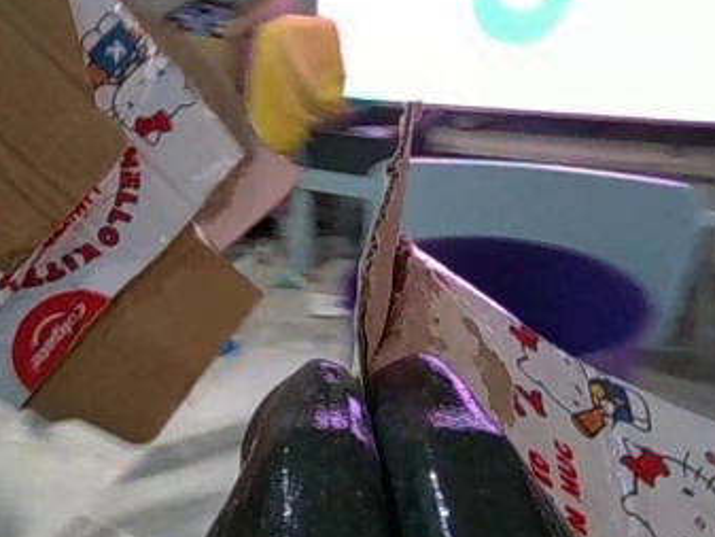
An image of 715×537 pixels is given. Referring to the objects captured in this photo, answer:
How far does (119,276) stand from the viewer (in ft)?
0.816

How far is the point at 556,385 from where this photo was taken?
0.569ft

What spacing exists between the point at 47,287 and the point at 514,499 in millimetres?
203

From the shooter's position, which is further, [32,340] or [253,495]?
[32,340]

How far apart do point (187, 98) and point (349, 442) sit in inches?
7.52

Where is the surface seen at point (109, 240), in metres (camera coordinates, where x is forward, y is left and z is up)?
(0.244, 0.072, 0.008)

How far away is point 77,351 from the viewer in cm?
25.5

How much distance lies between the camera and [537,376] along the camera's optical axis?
169 mm

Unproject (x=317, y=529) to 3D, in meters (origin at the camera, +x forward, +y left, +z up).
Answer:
(0.061, 0.003, -0.019)

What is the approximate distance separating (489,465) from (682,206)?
0.936 meters

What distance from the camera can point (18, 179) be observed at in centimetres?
23.0

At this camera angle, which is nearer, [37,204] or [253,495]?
[253,495]

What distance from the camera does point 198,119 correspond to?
0.247 metres

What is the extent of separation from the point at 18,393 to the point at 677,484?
0.182m

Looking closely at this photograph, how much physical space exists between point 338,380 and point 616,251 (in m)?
0.919

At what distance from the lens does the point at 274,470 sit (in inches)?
2.61

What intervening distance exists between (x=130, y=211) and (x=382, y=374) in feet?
0.552

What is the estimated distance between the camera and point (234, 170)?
10.11 inches

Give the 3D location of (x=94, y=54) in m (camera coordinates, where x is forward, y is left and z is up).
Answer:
(0.236, 0.073, 0.059)

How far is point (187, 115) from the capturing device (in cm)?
24.6
